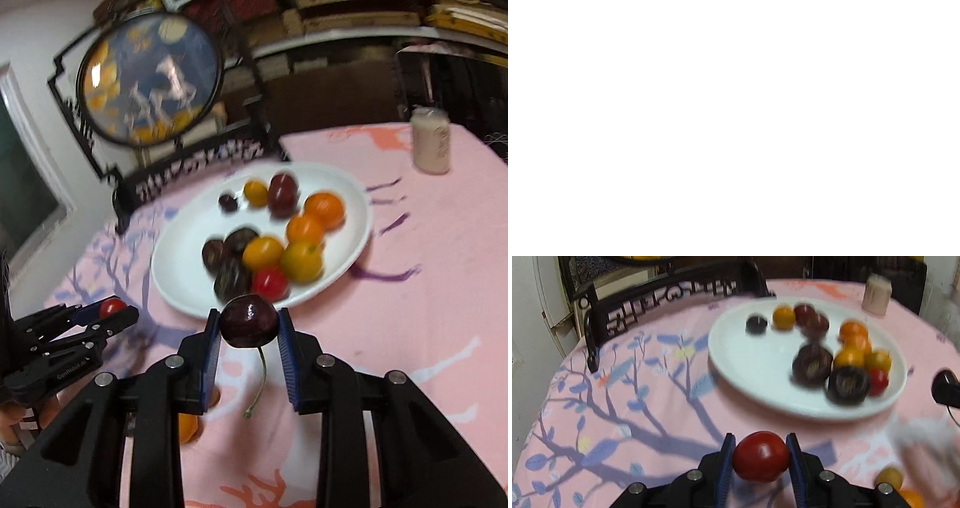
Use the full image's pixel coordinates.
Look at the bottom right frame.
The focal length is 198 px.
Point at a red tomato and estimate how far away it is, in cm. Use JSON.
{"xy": [760, 456], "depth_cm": 9.7}
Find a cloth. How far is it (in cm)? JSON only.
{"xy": [609, 428], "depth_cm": 17.2}
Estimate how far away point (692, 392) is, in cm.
20.7
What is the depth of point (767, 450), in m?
0.099
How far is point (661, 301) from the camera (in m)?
0.331
